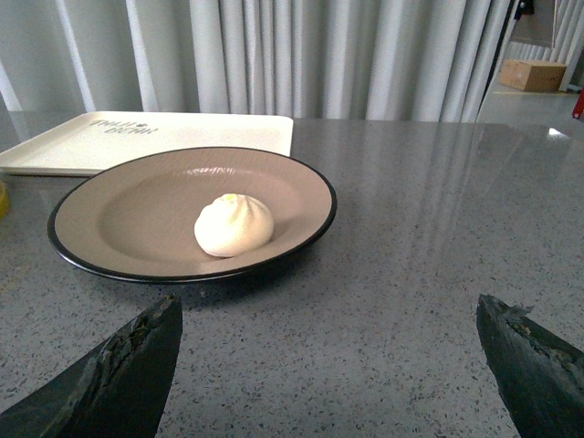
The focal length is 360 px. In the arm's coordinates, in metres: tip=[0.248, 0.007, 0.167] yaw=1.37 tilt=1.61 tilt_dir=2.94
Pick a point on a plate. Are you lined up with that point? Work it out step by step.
Plate: at (122, 227)
Going straight down, the gripper lands: below the picture
Offset right in the picture ≈ -0.151 m
Offset up in the picture ≈ 0.184 m
Picture right, in the arm's axes = (cos(yaw), sin(yaw)) = (cos(1.37), sin(1.37)) = (0.199, 0.980)
Picture up, in the arm's axes = (-sin(yaw), cos(yaw)) = (-0.980, 0.199)
Move = offset right × picture right + offset up × picture up = -0.151 × (0.199, 0.980) + 0.184 × (-0.980, 0.199) = (-0.210, -0.111) m
Goal = tip + move = (0.248, 0.007) + (-0.210, -0.111) = (0.038, -0.104) m
Length of the move = √((-0.210)² + (-0.111)²) = 0.238 m
Lined up (within 0.02 m)? 0.238 ≥ 0.02, so no
